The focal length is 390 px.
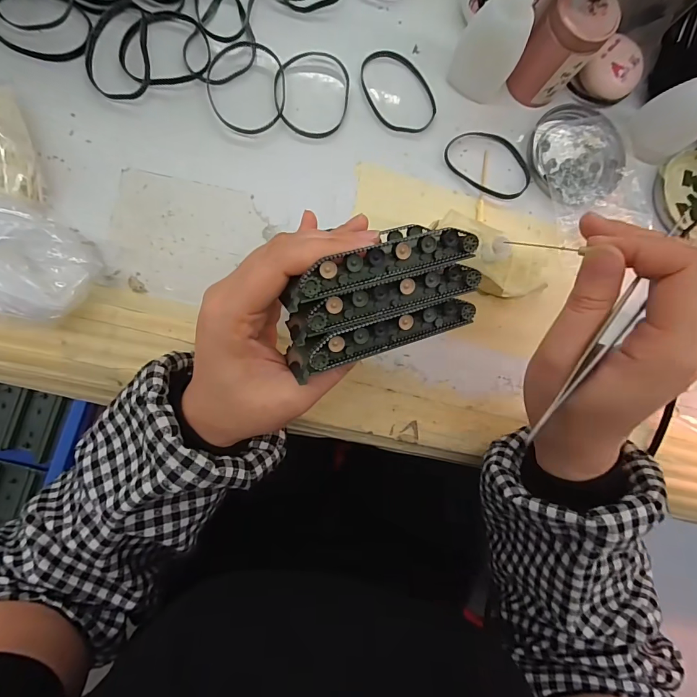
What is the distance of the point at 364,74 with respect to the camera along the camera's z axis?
29.4 centimetres

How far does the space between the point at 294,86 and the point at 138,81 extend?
0.108 metres

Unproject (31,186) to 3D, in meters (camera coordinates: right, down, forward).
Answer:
(-0.202, -0.103, 0.247)

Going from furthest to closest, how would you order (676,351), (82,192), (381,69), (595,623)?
1. (381,69)
2. (82,192)
3. (595,623)
4. (676,351)

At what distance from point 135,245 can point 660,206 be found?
0.408 m

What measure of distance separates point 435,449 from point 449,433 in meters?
0.016

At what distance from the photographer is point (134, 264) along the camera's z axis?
26.7cm

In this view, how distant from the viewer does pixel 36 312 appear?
225mm

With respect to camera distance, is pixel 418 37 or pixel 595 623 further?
pixel 418 37

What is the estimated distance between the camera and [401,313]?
0.189 metres

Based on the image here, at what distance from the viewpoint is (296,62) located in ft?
0.935

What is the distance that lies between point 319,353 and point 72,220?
213 mm

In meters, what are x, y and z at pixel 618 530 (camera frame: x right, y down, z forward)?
(0.138, 0.093, 0.198)

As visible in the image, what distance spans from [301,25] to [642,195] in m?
0.295

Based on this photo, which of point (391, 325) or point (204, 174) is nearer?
point (391, 325)

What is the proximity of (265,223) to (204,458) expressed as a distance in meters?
0.168

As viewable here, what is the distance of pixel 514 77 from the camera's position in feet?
1.004

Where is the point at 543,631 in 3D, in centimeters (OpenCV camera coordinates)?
(13.3, 19.3, 26.4)

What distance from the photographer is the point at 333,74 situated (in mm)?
290

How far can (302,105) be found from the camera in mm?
287

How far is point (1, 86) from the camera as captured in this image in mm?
253

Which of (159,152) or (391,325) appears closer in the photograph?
(391,325)

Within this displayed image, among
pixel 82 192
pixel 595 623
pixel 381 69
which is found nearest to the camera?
pixel 595 623
